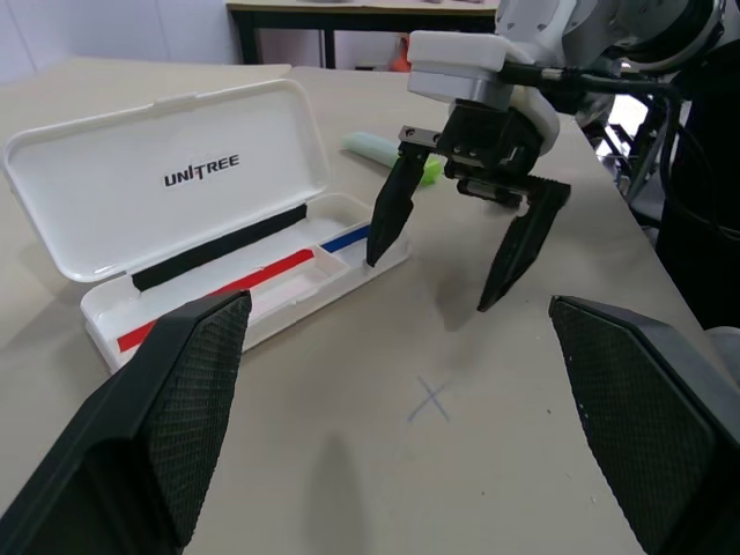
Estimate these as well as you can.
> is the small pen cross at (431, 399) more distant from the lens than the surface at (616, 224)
No
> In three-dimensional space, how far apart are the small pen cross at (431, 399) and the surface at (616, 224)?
Around 23.2 centimeters
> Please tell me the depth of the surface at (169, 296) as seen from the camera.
Around 25.9 centimeters
